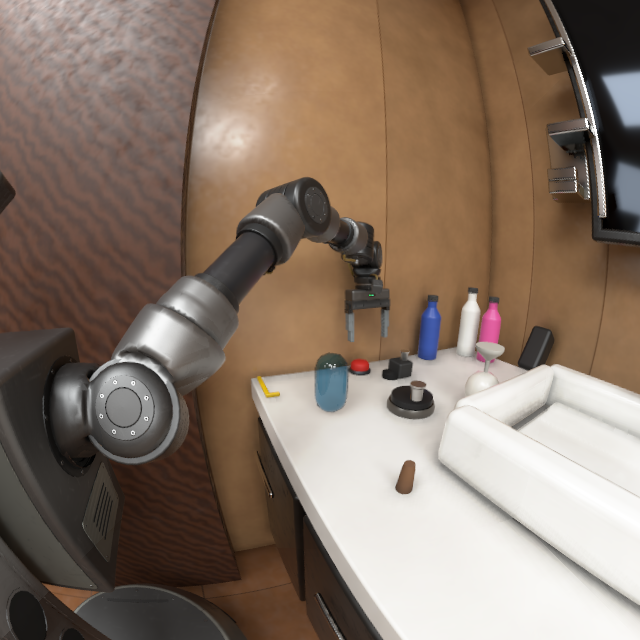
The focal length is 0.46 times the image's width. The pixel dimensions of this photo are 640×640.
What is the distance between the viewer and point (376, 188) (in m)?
0.77

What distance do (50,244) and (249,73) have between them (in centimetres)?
63.2

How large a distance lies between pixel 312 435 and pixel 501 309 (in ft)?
3.05

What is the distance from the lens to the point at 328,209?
18.36 inches

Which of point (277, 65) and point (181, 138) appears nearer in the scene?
point (181, 138)

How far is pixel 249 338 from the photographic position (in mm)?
724

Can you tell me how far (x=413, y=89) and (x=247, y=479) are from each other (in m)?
1.41

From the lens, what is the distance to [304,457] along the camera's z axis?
44.2cm

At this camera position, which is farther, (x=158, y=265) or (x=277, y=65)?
(x=277, y=65)

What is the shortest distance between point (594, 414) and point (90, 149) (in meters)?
1.17

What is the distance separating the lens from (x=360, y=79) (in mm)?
674

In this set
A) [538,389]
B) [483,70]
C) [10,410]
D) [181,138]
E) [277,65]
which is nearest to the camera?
[10,410]

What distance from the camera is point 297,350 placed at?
78.2 centimetres

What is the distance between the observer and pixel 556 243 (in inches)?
29.50

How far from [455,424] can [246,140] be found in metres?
0.74

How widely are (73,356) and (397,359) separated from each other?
0.73 m

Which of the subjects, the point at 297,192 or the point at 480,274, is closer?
the point at 297,192

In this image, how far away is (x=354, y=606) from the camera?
26.1 cm

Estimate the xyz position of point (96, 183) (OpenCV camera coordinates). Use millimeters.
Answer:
(-422, -258, 393)

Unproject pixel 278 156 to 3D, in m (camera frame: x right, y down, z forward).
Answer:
(-0.105, -0.412, 0.650)

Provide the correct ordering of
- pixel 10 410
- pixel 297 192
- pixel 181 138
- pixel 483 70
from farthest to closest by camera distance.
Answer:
pixel 483 70, pixel 181 138, pixel 297 192, pixel 10 410

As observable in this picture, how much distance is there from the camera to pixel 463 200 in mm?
915

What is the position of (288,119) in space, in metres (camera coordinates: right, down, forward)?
(-0.082, -0.524, 0.634)
